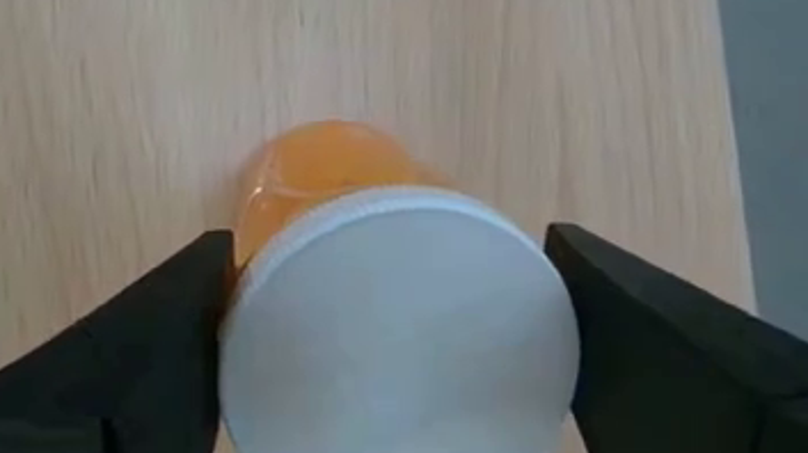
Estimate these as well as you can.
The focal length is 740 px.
The cap lies roughly 2.4 centimetres from the fingertips.
